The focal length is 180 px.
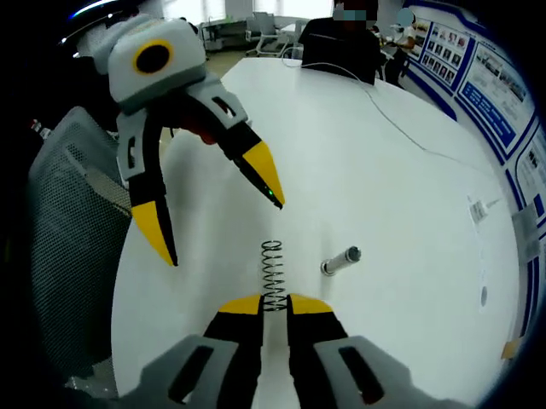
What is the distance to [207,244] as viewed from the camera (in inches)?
6.59

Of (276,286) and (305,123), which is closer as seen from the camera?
(276,286)

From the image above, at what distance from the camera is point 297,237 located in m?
0.175

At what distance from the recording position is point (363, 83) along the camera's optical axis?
0.380 meters

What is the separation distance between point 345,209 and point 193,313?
0.191 metres

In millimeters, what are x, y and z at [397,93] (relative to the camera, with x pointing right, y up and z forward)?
(393, 381, 391)

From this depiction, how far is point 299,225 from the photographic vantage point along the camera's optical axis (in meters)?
0.181

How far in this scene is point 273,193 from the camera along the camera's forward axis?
0.410ft

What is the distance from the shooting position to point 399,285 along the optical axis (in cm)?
15.1

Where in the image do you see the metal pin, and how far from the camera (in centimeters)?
(342,261), 12.0 centimeters

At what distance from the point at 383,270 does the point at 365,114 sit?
292 mm

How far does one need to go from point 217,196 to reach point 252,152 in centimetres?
9.1

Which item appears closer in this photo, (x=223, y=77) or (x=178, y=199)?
(x=178, y=199)

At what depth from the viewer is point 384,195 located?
0.202 m

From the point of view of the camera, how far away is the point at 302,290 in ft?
0.498

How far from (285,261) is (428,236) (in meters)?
0.199

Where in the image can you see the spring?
(274, 273)

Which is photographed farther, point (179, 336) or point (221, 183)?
point (221, 183)

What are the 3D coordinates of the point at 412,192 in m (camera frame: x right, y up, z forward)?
(0.200, 0.027, 0.208)
